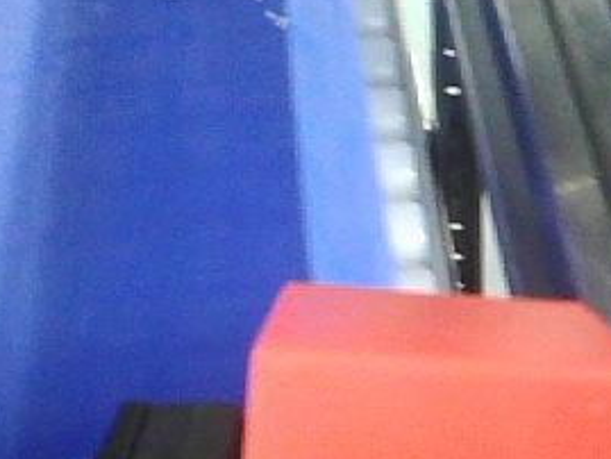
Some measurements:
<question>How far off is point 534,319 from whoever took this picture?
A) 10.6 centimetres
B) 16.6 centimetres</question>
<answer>A</answer>
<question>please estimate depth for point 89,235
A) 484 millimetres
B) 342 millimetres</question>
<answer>A</answer>
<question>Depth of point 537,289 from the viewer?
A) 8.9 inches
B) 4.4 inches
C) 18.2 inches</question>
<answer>C</answer>
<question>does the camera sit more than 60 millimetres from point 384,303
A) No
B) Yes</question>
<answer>B</answer>
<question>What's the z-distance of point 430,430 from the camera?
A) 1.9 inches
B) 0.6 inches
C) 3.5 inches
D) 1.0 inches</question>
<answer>C</answer>
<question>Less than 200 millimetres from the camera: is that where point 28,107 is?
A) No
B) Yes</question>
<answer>A</answer>
